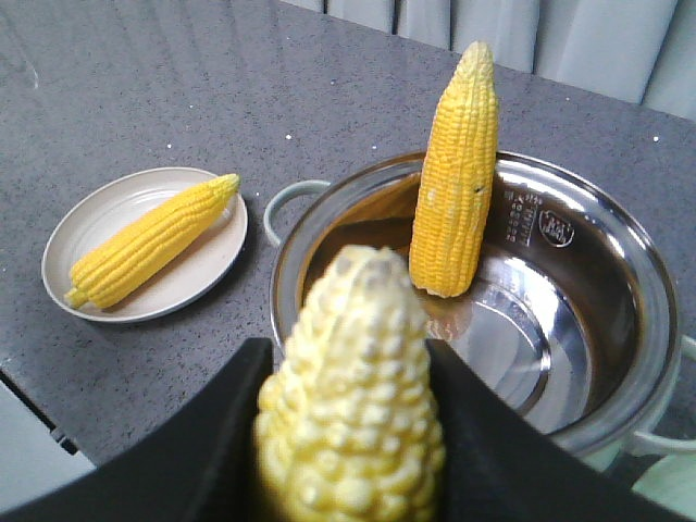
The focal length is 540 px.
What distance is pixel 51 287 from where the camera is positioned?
500 millimetres

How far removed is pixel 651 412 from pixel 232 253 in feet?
1.207

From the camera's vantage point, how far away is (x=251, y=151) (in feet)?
2.097

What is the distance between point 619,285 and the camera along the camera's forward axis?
0.342 metres

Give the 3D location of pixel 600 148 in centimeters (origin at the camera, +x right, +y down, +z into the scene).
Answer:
(27.2, -10.4, 59.5)

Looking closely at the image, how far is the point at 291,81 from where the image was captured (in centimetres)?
72.9

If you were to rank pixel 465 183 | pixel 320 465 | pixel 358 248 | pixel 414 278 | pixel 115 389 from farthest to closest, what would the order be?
pixel 115 389
pixel 414 278
pixel 465 183
pixel 358 248
pixel 320 465

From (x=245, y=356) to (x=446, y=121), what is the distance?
10.94 inches

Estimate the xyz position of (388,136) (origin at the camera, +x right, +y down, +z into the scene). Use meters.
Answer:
(0.044, -0.127, 0.638)

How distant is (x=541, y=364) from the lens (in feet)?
1.281

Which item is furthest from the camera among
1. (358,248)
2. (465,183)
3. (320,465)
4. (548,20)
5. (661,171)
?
(548,20)

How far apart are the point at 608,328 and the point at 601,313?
14 millimetres

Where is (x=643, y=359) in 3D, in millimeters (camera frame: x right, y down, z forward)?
(156, 63, 292)

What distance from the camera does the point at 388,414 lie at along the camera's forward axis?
8.4 cm

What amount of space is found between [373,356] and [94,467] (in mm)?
412

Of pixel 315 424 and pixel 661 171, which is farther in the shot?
pixel 661 171

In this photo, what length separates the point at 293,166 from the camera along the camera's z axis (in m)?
0.616

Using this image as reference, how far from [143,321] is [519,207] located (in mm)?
343

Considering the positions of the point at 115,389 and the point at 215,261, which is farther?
the point at 215,261

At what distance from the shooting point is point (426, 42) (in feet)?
2.488

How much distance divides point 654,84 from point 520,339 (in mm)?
391

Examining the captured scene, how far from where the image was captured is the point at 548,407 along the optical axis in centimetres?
36.5

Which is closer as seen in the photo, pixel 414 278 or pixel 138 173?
pixel 414 278
